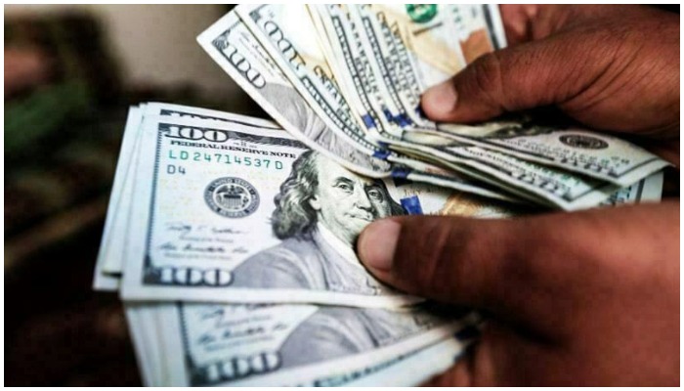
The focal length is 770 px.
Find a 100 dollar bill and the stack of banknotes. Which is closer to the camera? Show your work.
100 dollar bill: at (291, 342), depth ~ 26.7 cm
Stack of banknotes: at (313, 193), depth ~ 31.2 cm
Comparison: 26.7 < 31.2
Answer: 100 dollar bill
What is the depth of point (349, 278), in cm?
28.6
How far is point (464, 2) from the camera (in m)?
0.403
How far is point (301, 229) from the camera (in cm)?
29.7
